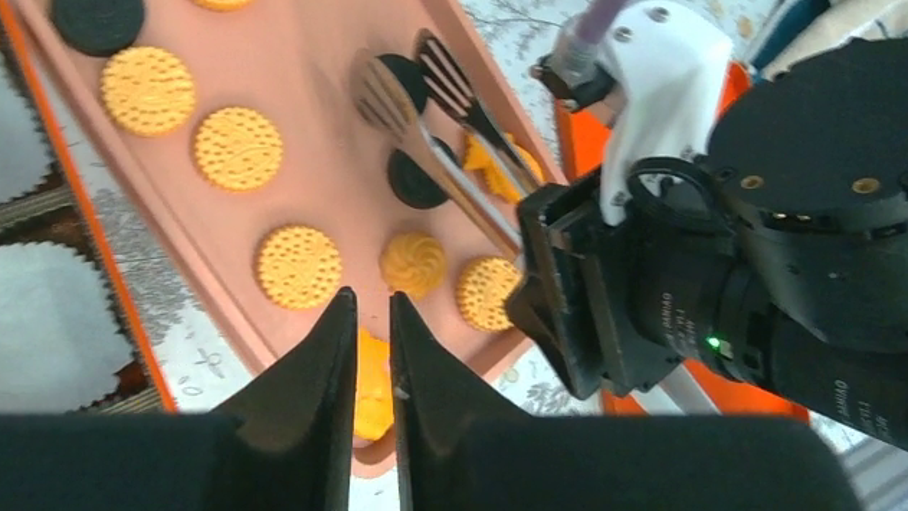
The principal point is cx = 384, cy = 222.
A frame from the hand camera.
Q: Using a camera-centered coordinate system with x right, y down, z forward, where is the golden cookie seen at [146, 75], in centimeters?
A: -12.6, -7.8, 32.5
